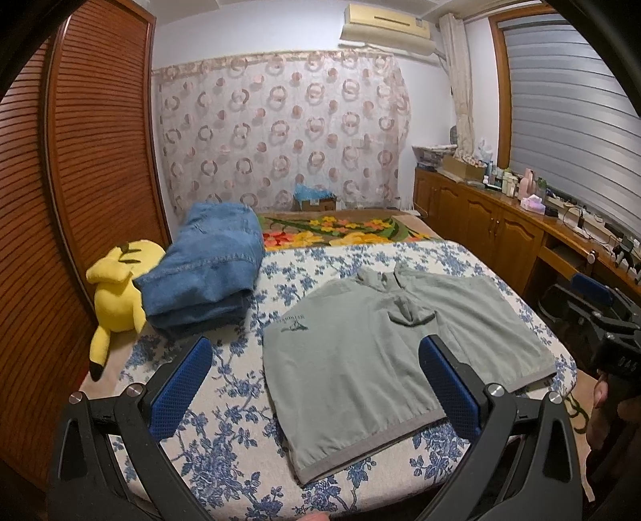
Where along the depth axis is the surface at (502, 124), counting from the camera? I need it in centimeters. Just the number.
123.8
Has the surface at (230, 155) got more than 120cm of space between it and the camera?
Yes.
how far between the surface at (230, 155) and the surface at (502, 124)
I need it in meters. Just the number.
2.241
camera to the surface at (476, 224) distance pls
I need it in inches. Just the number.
55.3
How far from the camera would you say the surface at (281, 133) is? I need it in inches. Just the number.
70.7
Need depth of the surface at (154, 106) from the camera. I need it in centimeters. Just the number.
147.7
